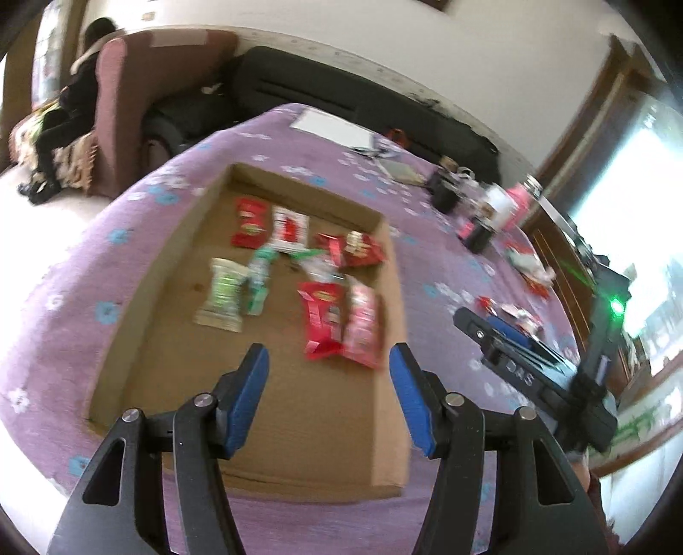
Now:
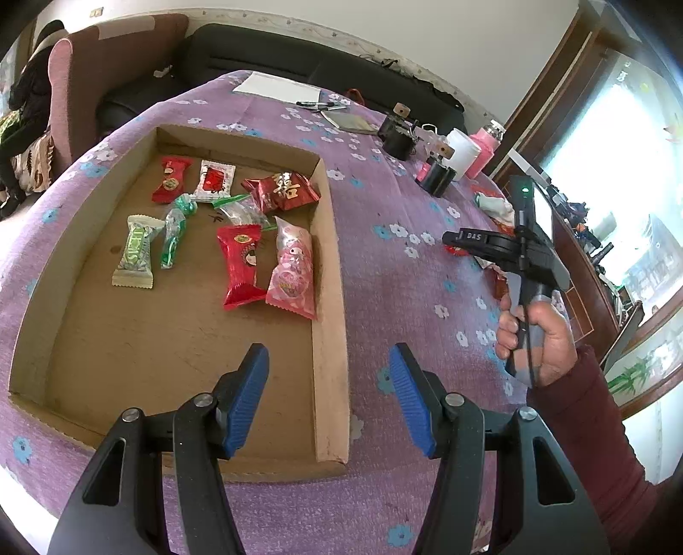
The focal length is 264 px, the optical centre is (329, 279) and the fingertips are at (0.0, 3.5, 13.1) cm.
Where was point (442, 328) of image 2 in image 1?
[473, 379]
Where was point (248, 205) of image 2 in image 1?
[324, 261]
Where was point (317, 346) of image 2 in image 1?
[381, 394]
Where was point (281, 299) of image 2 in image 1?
[355, 353]
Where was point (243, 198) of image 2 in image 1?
[320, 254]
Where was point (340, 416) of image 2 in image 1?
[399, 449]
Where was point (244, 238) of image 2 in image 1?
[324, 295]
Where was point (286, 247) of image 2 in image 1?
[360, 306]
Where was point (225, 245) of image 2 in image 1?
[306, 299]
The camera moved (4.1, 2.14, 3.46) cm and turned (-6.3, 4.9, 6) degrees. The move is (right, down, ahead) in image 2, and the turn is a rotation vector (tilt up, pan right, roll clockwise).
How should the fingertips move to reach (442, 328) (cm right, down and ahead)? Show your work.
Match in image 1: (473, 379)
Lens distortion: too large to triangulate
Depth by eye ≈ 24.9 cm
Right of the camera ≈ 11.5 cm
Down from the camera ≈ 5.0 cm
From the fingertips = (right, down, depth) - fingertips = (11.5, 5.0, 24.9) - (0.0, 3.5, 13.1) = (11.5, 1.5, 11.8) cm
Between the fingers? no
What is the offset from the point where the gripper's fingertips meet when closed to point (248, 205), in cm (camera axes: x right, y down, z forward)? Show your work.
Match in image 1: (324, 261)
Lens distortion: too large to triangulate
Depth by eye ≈ 21.9 cm
Right of the camera ≈ -7.2 cm
Down from the camera ≈ -6.6 cm
From the fingertips = (right, down, depth) - fingertips = (-7.2, -6.6, 21.9) - (0.0, 3.5, 13.1) = (-7.2, -10.1, 8.8) cm
Between the fingers? no
